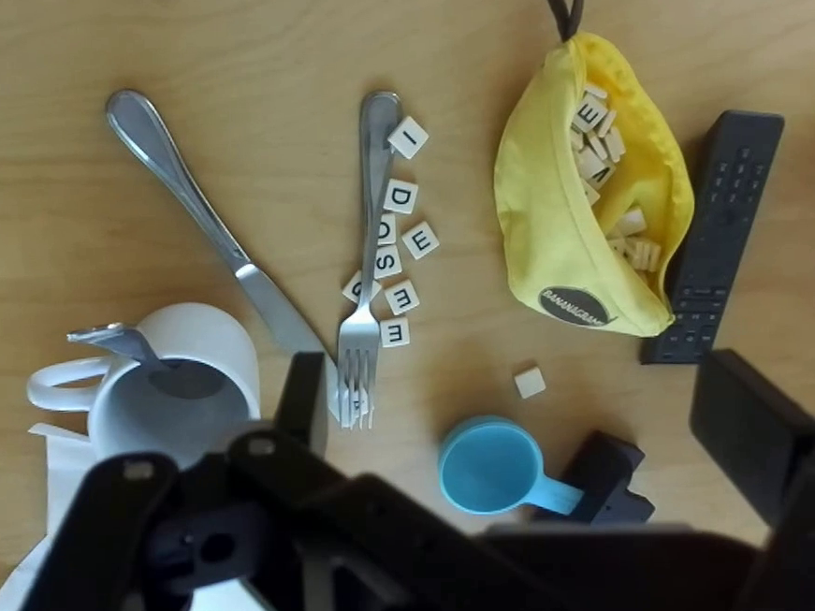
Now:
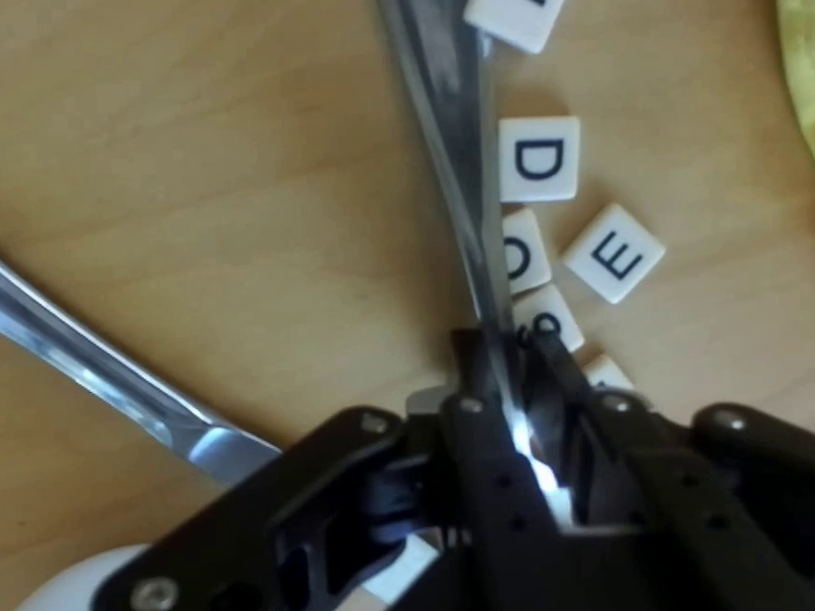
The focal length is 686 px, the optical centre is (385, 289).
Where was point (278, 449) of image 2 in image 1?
[271, 281]
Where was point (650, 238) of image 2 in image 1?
[434, 237]
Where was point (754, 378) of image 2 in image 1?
[463, 306]
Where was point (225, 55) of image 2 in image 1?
[301, 126]
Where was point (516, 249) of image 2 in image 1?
[384, 227]
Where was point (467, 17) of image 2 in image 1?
[388, 139]
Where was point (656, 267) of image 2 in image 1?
[434, 249]
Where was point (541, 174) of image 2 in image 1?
[400, 202]
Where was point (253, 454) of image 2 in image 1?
[261, 280]
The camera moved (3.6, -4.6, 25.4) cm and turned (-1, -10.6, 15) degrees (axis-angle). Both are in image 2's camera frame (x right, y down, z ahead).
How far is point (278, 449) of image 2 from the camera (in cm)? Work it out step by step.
In image 1: (271, 281)
Lens distortion: small
With the camera's turn undone = (271, 281) rotated by (1, 10.6, -15) degrees = (398, 282)
Disparity in y = 282 - 449 = -167 px
Pixels from centre = 282 - 289 = -7 px
Depth = (focal length × move down - pixels from centre × move ahead) / disparity = (686 × (-4.6) - (-7) × 25.4) / (-167) = (-3155.6 - (-177.8)) / (-167) = -2977.8 / (-167) = 17.8 cm
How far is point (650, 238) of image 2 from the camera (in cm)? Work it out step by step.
In image 1: (434, 237)
Lens distortion: small
With the camera's turn undone = (434, 237) rotated by (1, 10.6, -15) degrees = (546, 195)
Disparity in x = 546 - 650 = -104 px
Pixels from centre = 546 - 385 = 161 px
Depth = (focal length × move right - pixels from centre × move ahead) / disparity = (686 × 3.6 - 161 × 25.4) / (-104) = (2469.6 - 4089.4) / (-104) = -1619.8 / (-104) = 15.6 cm
